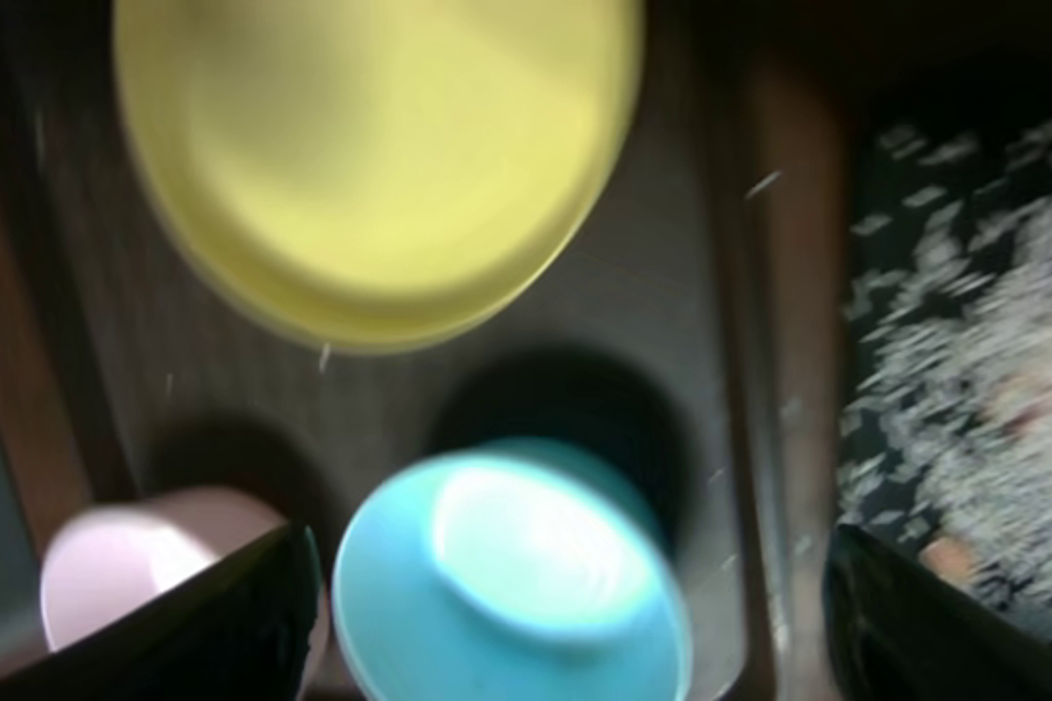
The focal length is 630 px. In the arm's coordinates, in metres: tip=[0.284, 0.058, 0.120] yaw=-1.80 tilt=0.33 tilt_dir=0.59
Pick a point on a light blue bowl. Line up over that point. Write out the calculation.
Light blue bowl: at (505, 594)
Going straight down, the gripper lands at: (656, 375)
Error right in the image ≈ -0.056 m
Error up in the image ≈ -0.092 m
Image right, in the arm's axes = (cos(yaw), sin(yaw)) = (cos(-1.80), sin(-1.80)) = (-0.227, -0.974)
Image up, in the arm's axes = (-sin(yaw), cos(yaw)) = (0.974, -0.227)
Move = error right × image right + error up × image up = -0.056 × (-0.227, -0.974) + (-0.092) × (0.974, -0.227) = (-0.077, 0.075) m
Goal = tip + move = (0.284, 0.058) + (-0.077, 0.075) = (0.207, 0.133) m
Distance to move = √((-0.077)² + 0.075²) = 0.107 m
Lined up to begin with (within 0.02 m)? 0.107 ≥ 0.02, so no
